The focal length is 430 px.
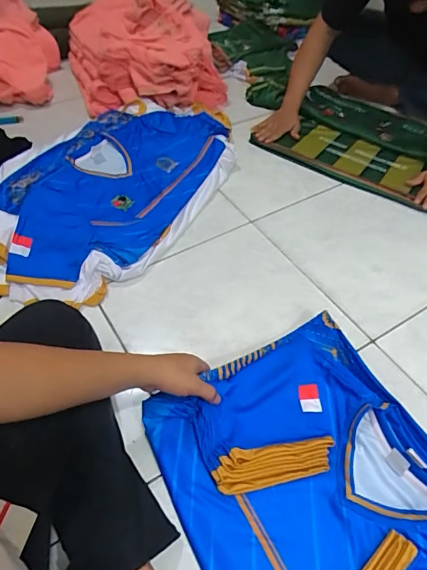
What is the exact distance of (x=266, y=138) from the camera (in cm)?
122.1

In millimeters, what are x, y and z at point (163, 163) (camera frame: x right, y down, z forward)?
(-123, -303, 1089)

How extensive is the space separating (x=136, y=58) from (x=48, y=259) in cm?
61.8

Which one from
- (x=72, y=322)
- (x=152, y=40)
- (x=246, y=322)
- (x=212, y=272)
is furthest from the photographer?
(x=152, y=40)

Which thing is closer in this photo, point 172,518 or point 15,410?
point 15,410

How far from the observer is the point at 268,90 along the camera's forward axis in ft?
4.274

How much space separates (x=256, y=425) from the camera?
2.230 ft

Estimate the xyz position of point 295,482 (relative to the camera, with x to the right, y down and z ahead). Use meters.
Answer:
(0.122, 0.295, 0.640)

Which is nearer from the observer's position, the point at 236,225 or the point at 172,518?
the point at 172,518

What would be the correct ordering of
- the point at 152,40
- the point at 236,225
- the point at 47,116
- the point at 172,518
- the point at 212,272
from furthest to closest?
the point at 47,116
the point at 152,40
the point at 236,225
the point at 212,272
the point at 172,518

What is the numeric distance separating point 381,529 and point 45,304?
59.4 cm

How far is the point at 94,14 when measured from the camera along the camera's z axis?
4.337ft

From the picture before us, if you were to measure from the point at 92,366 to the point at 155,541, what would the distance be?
26.0 cm

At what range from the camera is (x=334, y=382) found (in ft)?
2.400

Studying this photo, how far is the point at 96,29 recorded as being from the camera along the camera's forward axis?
1306 millimetres

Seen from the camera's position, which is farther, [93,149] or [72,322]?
[93,149]

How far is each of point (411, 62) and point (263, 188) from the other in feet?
1.845

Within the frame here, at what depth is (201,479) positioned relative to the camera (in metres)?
0.630

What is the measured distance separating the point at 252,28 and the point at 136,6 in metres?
0.459

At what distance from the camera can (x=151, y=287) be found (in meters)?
0.881

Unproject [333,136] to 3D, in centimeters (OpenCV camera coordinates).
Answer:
(34.2, -42.0, 122.2)

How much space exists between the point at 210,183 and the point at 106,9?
25.90 inches

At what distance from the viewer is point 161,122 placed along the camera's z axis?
3.837ft
